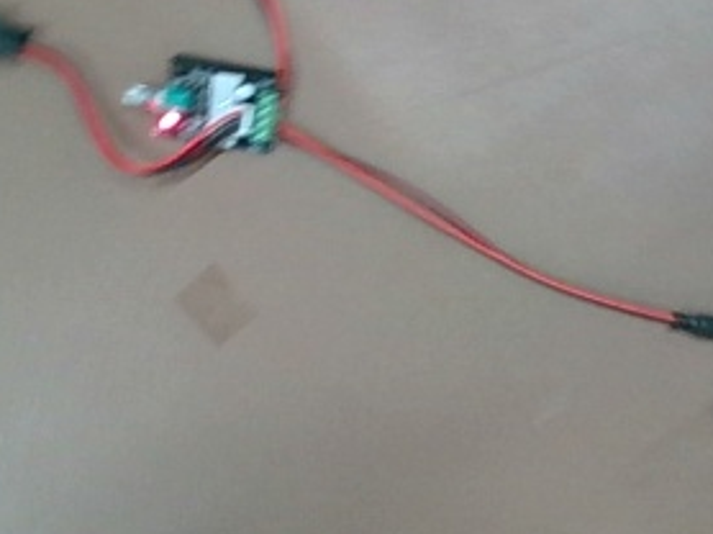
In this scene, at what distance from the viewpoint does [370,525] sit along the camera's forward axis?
44.1 cm

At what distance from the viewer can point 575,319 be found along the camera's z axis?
430 millimetres

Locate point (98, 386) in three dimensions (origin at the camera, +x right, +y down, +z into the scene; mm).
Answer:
(-111, 51, 447)

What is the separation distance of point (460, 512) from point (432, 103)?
179mm

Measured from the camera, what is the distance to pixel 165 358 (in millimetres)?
444

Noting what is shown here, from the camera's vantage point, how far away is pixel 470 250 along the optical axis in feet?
1.416

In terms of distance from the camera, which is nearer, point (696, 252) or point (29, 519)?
point (696, 252)

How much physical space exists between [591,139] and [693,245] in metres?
0.065

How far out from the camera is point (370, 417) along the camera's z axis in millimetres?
439

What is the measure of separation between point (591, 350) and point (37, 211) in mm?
248

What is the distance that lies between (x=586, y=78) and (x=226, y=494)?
0.240m

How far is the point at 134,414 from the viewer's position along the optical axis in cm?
44.6

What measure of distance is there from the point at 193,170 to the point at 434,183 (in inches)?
4.12

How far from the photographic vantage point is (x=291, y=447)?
1.450 feet

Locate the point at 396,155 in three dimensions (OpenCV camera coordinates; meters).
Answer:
(0.018, -0.049, 0.432)

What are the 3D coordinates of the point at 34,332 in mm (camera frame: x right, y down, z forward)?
(-138, 28, 447)

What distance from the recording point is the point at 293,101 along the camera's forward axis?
43.4cm

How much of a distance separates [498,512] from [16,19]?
30.0cm

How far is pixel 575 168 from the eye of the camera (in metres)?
0.426
